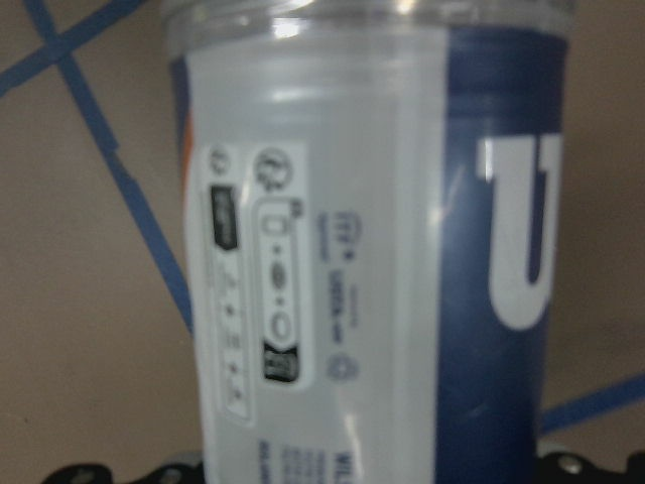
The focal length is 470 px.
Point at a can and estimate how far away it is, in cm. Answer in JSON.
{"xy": [373, 141], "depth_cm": 8.1}
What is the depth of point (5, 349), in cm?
23.5
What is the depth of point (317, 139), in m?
0.082
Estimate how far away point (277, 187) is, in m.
0.085
